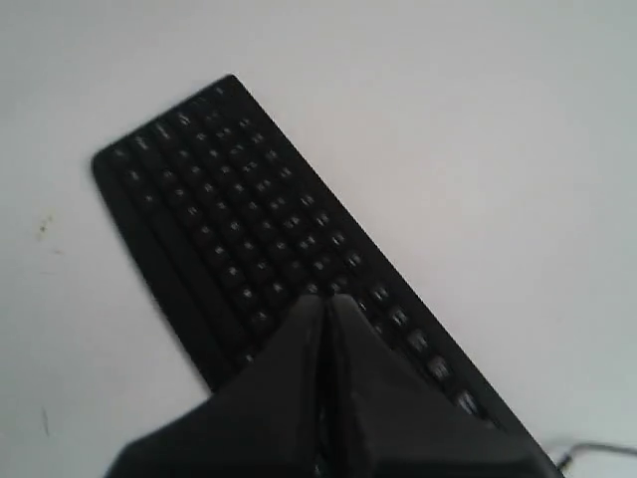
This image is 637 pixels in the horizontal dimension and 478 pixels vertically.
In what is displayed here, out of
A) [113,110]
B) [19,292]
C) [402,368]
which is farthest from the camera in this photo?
[113,110]

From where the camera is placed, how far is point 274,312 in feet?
1.07

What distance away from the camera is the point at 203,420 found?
0.06m

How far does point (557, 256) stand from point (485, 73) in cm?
17.2

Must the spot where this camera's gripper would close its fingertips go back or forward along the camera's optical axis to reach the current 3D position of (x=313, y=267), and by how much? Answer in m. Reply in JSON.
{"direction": "forward", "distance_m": 0.216}

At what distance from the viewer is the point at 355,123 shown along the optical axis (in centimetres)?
40.9

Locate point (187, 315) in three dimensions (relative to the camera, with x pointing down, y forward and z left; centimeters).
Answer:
(6.5, 33.2, 8.8)

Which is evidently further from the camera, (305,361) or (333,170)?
(333,170)

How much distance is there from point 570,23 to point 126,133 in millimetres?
406

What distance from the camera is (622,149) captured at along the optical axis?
397 millimetres

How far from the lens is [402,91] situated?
0.42 m

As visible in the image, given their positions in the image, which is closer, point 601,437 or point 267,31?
point 601,437

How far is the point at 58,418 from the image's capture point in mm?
323

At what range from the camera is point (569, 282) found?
1.153 feet

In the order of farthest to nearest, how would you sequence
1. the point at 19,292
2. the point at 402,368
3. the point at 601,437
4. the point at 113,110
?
the point at 113,110
the point at 19,292
the point at 601,437
the point at 402,368

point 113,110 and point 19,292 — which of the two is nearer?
point 19,292

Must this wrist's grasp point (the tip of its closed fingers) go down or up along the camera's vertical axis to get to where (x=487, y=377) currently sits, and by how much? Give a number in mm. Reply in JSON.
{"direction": "down", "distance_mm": 70}

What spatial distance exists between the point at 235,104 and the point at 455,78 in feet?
0.63

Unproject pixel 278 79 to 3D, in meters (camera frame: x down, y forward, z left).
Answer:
(-0.123, 0.432, 0.035)

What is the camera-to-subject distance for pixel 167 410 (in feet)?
1.06

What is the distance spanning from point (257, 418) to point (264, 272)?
10.84 inches

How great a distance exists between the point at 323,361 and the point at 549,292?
0.974 ft

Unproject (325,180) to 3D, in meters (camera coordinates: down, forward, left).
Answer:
(-0.031, 0.387, -0.007)

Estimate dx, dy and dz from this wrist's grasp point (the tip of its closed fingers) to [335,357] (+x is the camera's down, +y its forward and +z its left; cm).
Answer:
(-0.9, -3.1, -0.2)

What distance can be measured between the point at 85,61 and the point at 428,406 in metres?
0.47

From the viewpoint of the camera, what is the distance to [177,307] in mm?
336

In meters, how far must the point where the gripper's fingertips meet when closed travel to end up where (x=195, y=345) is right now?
0.23
